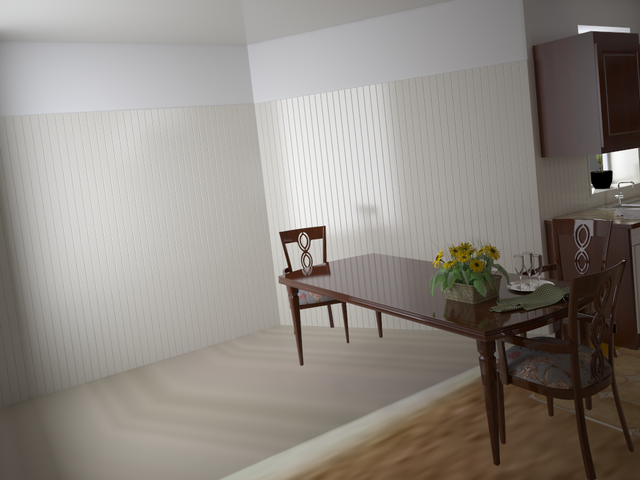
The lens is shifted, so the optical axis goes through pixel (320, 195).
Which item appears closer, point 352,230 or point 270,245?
point 352,230

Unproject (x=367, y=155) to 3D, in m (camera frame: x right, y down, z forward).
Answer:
(0.38, -0.32, 4.37)

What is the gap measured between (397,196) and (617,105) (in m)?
1.62

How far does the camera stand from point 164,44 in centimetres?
433

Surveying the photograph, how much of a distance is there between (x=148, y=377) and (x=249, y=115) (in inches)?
87.5

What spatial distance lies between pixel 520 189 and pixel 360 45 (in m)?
1.62

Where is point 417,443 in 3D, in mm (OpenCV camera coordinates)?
(478, 1218, 2717)

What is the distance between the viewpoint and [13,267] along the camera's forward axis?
148 inches

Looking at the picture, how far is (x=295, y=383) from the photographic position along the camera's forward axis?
360 centimetres

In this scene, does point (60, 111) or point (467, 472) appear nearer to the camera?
point (467, 472)

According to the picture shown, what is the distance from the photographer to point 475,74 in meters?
3.96

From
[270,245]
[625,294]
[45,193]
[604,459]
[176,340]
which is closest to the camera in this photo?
[604,459]

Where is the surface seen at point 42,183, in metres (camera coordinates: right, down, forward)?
(-1.94, -0.09, 3.86)

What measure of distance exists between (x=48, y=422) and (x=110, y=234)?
4.33 feet

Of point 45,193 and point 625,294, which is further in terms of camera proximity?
point 45,193

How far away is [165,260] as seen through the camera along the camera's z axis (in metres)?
4.33

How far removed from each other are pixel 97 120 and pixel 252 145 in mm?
1262

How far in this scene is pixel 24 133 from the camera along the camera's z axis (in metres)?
3.80

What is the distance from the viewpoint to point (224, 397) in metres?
3.50

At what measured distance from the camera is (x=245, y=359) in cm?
414

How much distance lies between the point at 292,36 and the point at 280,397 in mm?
2788

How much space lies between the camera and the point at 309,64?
14.8ft

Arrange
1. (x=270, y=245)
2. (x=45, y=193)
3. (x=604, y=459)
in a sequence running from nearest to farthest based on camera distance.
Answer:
1. (x=604, y=459)
2. (x=45, y=193)
3. (x=270, y=245)
